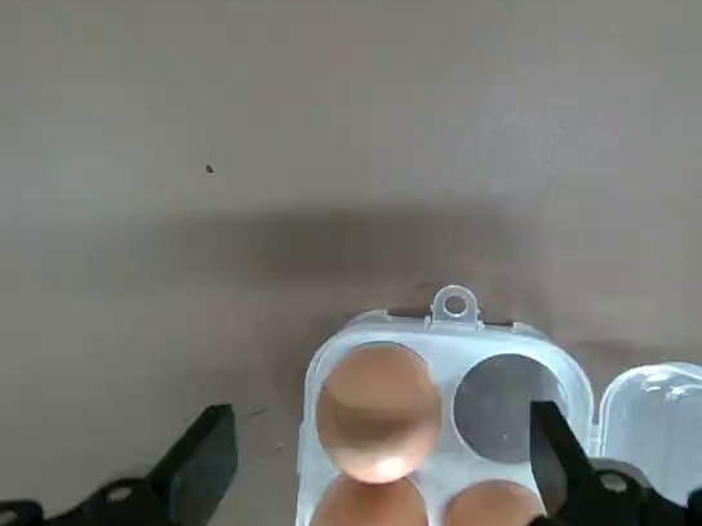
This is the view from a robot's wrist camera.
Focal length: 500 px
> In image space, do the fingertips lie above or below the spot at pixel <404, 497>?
Above.
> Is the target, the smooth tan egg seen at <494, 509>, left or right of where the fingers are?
Right.
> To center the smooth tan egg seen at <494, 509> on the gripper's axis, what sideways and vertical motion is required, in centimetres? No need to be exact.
4 cm to the right, 5 cm down.
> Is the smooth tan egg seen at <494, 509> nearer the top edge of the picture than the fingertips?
No.
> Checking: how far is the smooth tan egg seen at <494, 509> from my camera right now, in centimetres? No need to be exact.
18 cm.
